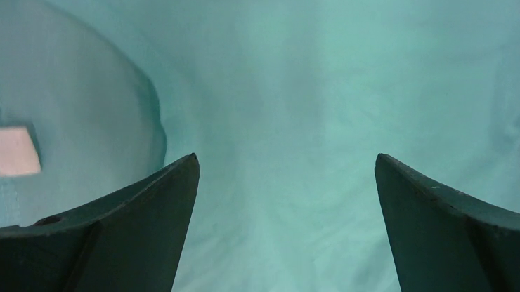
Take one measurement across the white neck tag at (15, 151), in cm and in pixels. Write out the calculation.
Actual size ≈ 2.5 cm
Opposite edges: (12, 127), (18, 175)
Size in pixels = sqrt((18 - 12)^2 + (175 - 127)^2) = 48 px
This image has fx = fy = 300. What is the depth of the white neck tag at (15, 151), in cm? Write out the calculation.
Distance = focal length * actual size / size in pixels = 300 * 2.5 / 48 = 15.6 cm
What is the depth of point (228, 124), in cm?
20.3
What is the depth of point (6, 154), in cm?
15.0
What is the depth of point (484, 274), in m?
0.067
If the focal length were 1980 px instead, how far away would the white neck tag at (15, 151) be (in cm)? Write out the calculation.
Distance = focal length * actual size / size in pixels = 1980 * 2.5 / 48 = 103.1 cm
